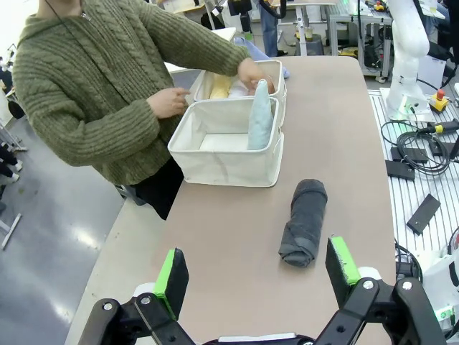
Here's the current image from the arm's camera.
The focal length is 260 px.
depth at the dark grey roll: 530 millimetres.
width of the dark grey roll in scene: 72 millimetres.
